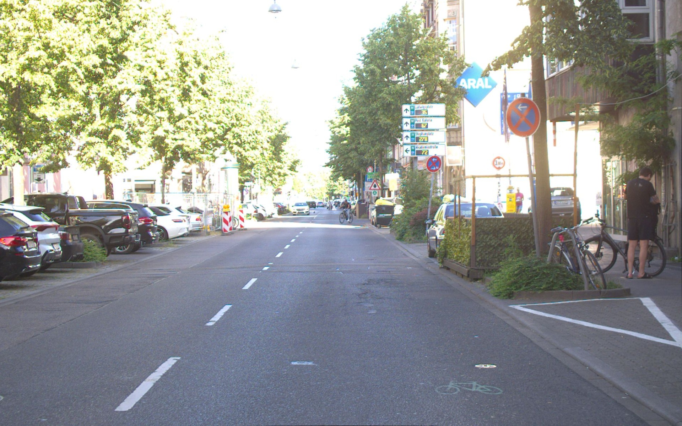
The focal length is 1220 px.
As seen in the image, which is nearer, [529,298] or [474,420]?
[474,420]

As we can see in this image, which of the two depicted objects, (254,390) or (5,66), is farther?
(5,66)

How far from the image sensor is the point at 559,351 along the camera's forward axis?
12.3 m

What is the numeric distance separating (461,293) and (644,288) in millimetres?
2964

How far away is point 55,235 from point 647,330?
48.0 ft

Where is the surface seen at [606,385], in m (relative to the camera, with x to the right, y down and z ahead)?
(2.23, 1.47, 10.16)

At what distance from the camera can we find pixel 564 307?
1665 cm

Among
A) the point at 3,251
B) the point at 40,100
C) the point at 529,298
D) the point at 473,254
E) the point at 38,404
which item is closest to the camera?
the point at 38,404

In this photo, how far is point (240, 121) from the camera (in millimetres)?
67645

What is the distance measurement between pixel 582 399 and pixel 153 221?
29.0 metres

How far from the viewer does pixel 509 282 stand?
1893 centimetres

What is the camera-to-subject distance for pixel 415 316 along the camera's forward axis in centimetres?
1599

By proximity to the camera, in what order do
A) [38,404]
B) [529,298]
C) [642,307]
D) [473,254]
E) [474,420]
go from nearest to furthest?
1. [474,420]
2. [38,404]
3. [642,307]
4. [529,298]
5. [473,254]

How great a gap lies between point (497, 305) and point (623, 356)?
20.2 ft

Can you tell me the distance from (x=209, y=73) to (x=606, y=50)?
24240mm

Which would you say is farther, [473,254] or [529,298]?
[473,254]

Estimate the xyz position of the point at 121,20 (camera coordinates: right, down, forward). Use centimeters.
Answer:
(-525, -451, 2940)

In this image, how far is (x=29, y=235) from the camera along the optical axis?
22.0 m

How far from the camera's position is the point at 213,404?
353 inches

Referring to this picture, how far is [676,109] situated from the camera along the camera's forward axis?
82.8 ft

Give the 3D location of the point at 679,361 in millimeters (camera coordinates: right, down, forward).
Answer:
(3094, 1377, 11045)

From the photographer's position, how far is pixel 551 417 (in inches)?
338

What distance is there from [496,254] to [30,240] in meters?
8.42
